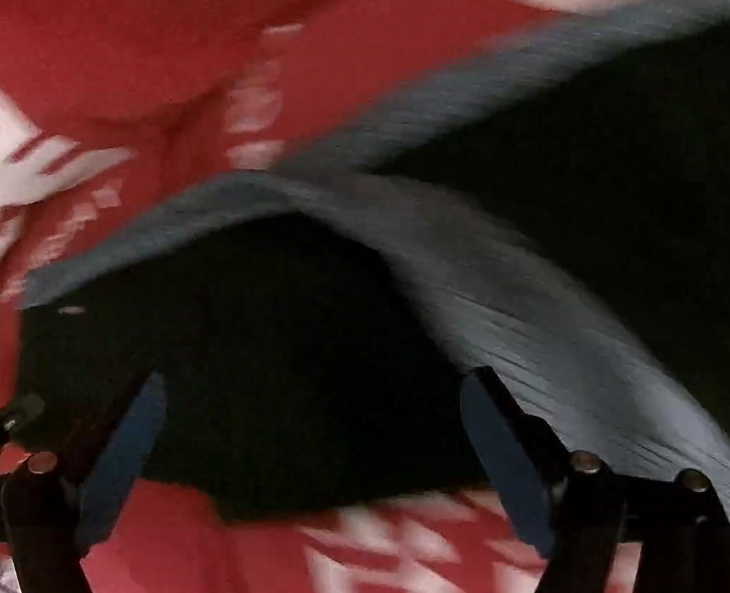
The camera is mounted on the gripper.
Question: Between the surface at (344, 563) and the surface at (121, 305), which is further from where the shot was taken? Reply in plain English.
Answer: The surface at (121, 305), it's more distant.

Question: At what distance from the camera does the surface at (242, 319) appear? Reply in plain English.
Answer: Looks like 230 mm.

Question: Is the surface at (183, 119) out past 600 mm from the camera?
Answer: No

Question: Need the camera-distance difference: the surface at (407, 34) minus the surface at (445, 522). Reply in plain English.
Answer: I'd say 30 mm.

